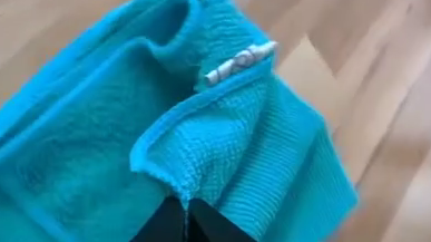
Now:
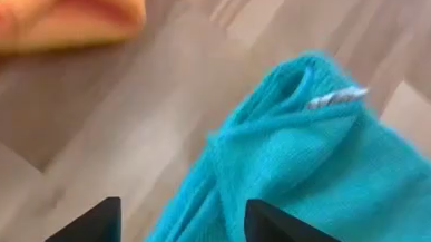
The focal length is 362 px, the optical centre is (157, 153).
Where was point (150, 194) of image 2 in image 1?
out of view
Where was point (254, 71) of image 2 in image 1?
out of view
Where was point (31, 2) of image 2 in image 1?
out of view
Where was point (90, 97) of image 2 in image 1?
out of view
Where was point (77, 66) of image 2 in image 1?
out of view
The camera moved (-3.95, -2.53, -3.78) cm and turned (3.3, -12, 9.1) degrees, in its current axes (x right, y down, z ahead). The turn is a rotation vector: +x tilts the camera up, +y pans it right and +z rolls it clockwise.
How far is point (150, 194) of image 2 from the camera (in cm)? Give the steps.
In image 1: out of view, so can't triangulate
Depth by eye ~ 17.6 cm
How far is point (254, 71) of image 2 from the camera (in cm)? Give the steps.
In image 1: out of view, so can't triangulate
Depth by eye ~ 19.9 cm
